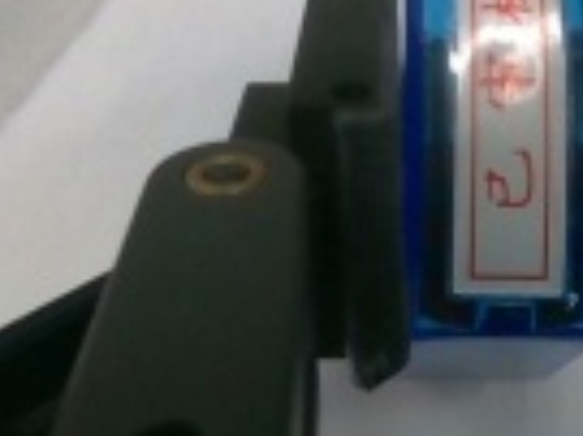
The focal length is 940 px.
Along the camera's viewing axis, the blue stamp at pixel (507, 140) is 9.5 cm out.
The blue stamp at pixel (507, 140) lies at a distance from pixel (200, 157) of about 3.3 cm.
Of pixel (317, 192) and pixel (10, 105), the camera is farther from pixel (10, 105).
The range from the camera to pixel (200, 157) is 8.3 cm.
Between pixel (546, 407) and pixel (334, 183), the one that lies farther from the camera is pixel (546, 407).
The distance between the lens and pixel (200, 170) is 8.2 cm.
